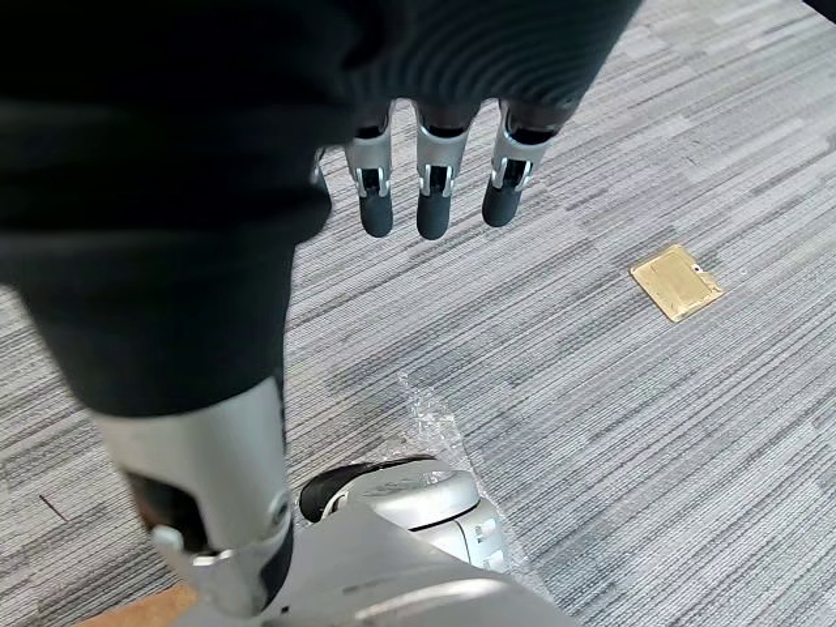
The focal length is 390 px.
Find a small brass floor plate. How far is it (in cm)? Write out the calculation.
Position in the image: (675, 282)
Endpoints: (655, 256), (699, 308)
Span in the image = √((699 - 655)² + (308 - 256)²) = 68 px
Actual span ≈ 11.2 cm
Distance = focal length × actual span / span in the image = 390 × 11.2 / 68 = 64.2 cm
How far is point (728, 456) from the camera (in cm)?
57.8
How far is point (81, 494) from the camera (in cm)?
53.1
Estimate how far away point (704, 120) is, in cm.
82.0
